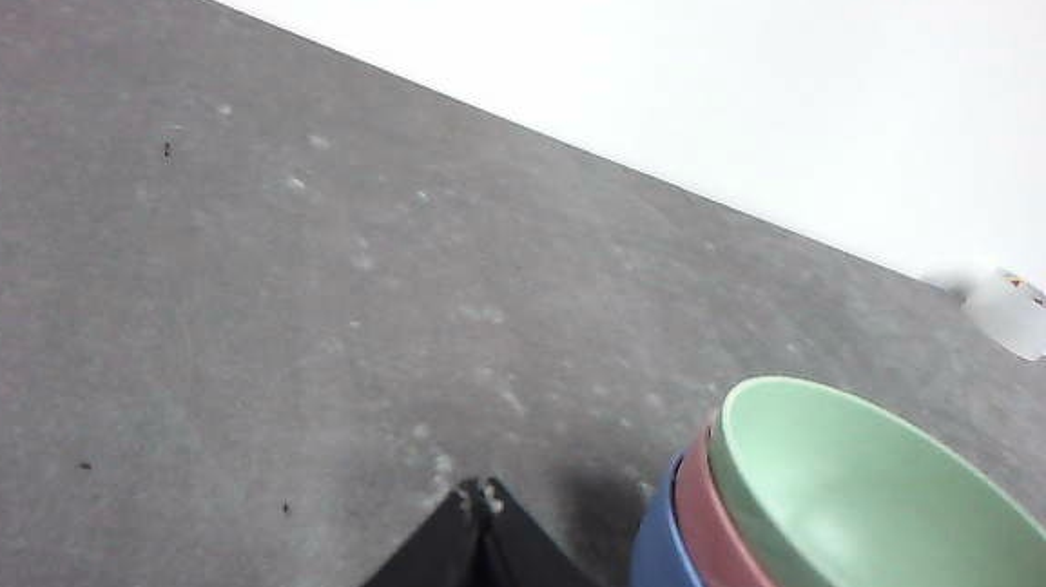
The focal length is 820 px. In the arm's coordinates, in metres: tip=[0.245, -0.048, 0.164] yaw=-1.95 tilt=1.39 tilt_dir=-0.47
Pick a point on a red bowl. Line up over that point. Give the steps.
Red bowl: at (738, 580)
Going straight down, the gripper lands: below the picture
Gap right in the picture ≈ 0.126 m
Gap up in the picture ≈ 0.088 m
Picture right, in the arm's axes = (cos(yaw), sin(yaw)) = (cos(-1.95), sin(-1.95)) = (-0.370, -0.929)
Picture up, in the arm's axes = (-sin(yaw), cos(yaw)) = (0.929, -0.370)
Move = gap right * picture right + gap up * picture up = 0.126 * (-0.370, -0.929) + 0.088 * (0.929, -0.370) = (0.035, -0.150) m
Target = tip + move = (0.245, -0.048) + (0.035, -0.150) = (0.280, -0.198) m
Length of the move = sqrt(0.035^2 + (-0.150)^2) = 0.154 m
Lined up already (within 0.02 m)? 0.154 >= 0.02, so no
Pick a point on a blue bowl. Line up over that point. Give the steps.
Blue bowl: at (678, 584)
Going straight down, the gripper lands: below the picture
Gap right in the picture ≈ 0.123 m
Gap up in the picture ≈ 0.104 m
Picture right, in the arm's axes = (cos(yaw), sin(yaw)) = (cos(-1.95), sin(-1.95)) = (-0.370, -0.929)
Picture up, in the arm's axes = (-sin(yaw), cos(yaw)) = (0.929, -0.370)
Move = gap right * picture right + gap up * picture up = 0.123 * (-0.370, -0.929) + 0.104 * (0.929, -0.370) = (0.051, -0.153) m
Target = tip + move = (0.245, -0.048) + (0.051, -0.153) = (0.296, -0.201) m
Length of the move = sqrt(0.051^2 + (-0.153)^2) = 0.161 m
Lined up already (within 0.02 m)? 0.161 >= 0.02, so no
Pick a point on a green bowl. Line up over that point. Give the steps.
Green bowl: at (874, 529)
Going straight down, the gripper lands: below the picture
Gap right in the picture ≈ 0.239 m
Gap up in the picture ≈ 0.174 m
Picture right, in the arm's axes = (cos(yaw), sin(yaw)) = (cos(-1.95), sin(-1.95)) = (-0.370, -0.929)
Picture up, in the arm's axes = (-sin(yaw), cos(yaw)) = (0.929, -0.370)
Move = gap right * picture right + gap up * picture up = 0.239 * (-0.370, -0.929) + 0.174 * (0.929, -0.370) = (0.073, -0.286) m
Target = tip + move = (0.245, -0.048) + (0.073, -0.286) = (0.318, -0.334) m
Length of the move = sqrt(0.073^2 + (-0.286)^2) = 0.295 m
Lined up already (within 0.02 m)? 0.295 >= 0.02, so no
